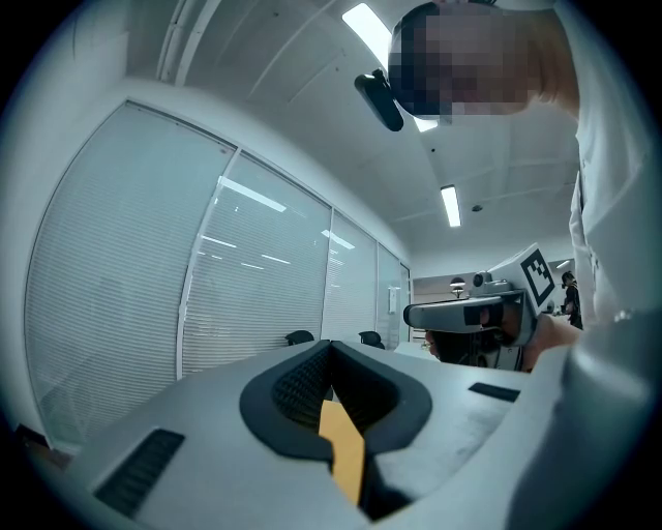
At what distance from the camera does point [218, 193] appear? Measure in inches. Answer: 34.5 inches.
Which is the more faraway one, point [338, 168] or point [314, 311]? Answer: Point [338, 168], I'd say.
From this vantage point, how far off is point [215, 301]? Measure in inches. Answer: Roughly 32.6 inches.
